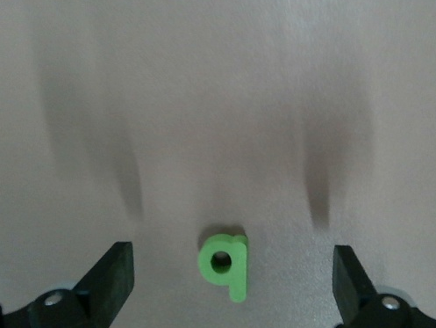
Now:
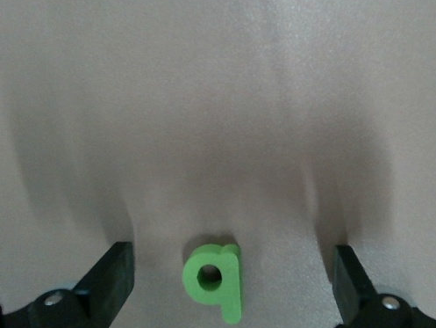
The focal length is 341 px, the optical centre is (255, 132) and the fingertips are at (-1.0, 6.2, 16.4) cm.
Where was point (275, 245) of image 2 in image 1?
[278, 238]
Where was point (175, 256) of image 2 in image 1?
[192, 242]
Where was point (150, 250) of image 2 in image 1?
[170, 235]
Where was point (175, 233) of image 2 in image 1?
[191, 221]
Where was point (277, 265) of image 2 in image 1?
[278, 255]
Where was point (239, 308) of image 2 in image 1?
[245, 289]
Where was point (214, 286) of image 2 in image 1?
[224, 269]
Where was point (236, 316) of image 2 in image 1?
[241, 296]
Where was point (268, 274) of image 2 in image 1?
[270, 262]
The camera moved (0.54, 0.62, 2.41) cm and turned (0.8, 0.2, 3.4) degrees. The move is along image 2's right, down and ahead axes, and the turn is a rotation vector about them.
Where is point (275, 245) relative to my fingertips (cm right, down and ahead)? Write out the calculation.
Match in image 1: (278, 238)
Lens distortion: small
Corrected for the turn = (278, 238) rotated by (-0.8, -0.2, -3.4) degrees = (283, 242)
Shift in x = 283 − 275 = 8 px, too small to triangulate
Depth by eye ≈ 14.7 cm
Right of the camera = (x − centre x) × depth / focal length = (275 − 255) × 14.7 / 341 = 0.9 cm
Down from the camera = (y − centre y) × depth / focal length = (245 − 132) × 14.7 / 341 = 4.9 cm
From the fingertips = (right, down, depth) − fingertips = (0.9, 4.9, 14.7) − (-1.0, 6.2, 16.4) = (1.9, -1.3, -1.7) cm
If I closed now, would that point be between the fingertips? maybe
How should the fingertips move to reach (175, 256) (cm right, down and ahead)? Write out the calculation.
Match in image 1: (192, 242)
Lens distortion: small
Corrected for the turn = (192, 242) rotated by (-0.8, -0.2, -3.4) degrees = (197, 251)
Shift in x = 197 − 175 = 22 px
Pixels from centre = 197 − 255 = -58 px
Depth = (focal length × move right − pixels from centre × move ahead) / shift = (341 × 0.54 − (-58) × 2.41) / 22 = (184.14 − (-139.78)) / 22 = 323.92 / 22 = 14.7 cm
Right of the camera = (x − centre x) × depth / focal length = (175 − 255) × 14.7 / 341 = -3.4 cm
Down from the camera = (y − centre y) × depth / focal length = (256 − 132) × 14.7 / 341 = 5.3 cm
From the fingertips = (right, down, depth) − fingertips = (-3.4, 5.3, 14.7) − (-1.0, 6.2, 16.4) = (-2.4, -0.9, -1.7) cm
If I closed now, would that point be between the fingertips? maybe
